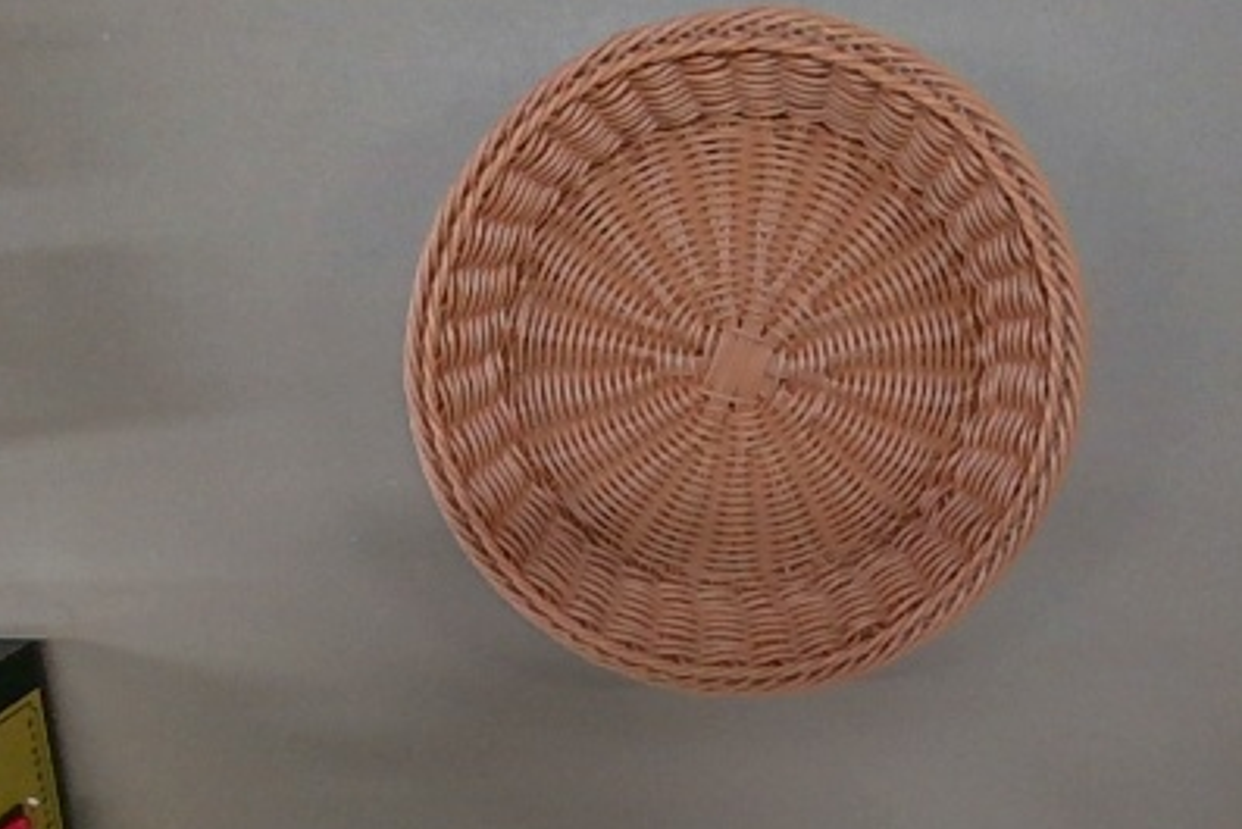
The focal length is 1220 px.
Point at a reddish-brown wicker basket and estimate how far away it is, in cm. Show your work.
Location: (749, 345)
Opposite edges: (746, 10), (746, 689)
Apparent size = 689 - 10 = 679 px
True size ≈ 28.9 cm
Depth = focal length * true size / apparent size = 1220 * 28.9 / 679 = 51.9 cm
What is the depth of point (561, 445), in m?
0.58
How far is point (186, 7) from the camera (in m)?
0.54
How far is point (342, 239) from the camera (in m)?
0.57
